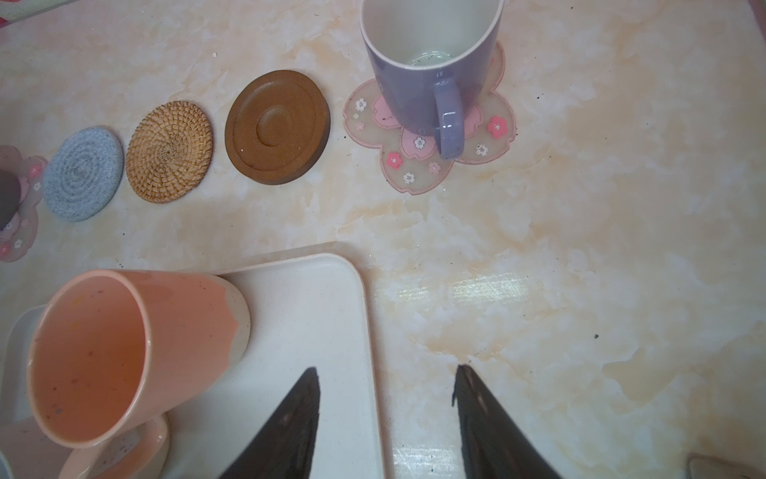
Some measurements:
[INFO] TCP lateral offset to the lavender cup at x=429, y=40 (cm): right 3.6
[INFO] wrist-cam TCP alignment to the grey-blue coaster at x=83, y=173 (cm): left 34.5, up 0.7
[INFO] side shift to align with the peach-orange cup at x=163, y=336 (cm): left 12.8
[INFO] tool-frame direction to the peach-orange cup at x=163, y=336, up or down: down
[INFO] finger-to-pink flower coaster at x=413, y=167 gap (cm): 18.0
